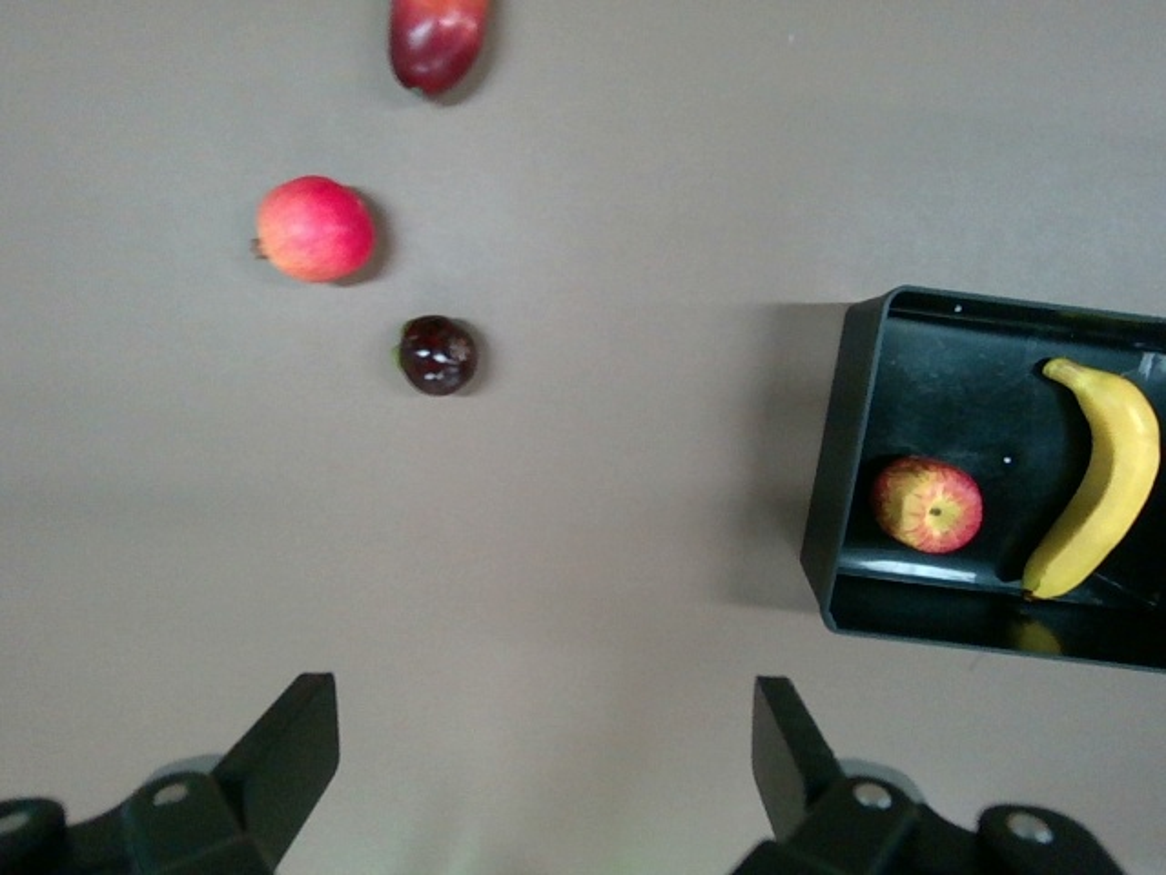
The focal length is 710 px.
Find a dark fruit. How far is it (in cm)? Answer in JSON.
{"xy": [438, 352], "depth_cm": 51.7}
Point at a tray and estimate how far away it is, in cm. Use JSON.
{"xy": [831, 456], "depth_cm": 53.9}
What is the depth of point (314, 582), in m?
0.613
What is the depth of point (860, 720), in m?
0.621
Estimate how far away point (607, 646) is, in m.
0.614
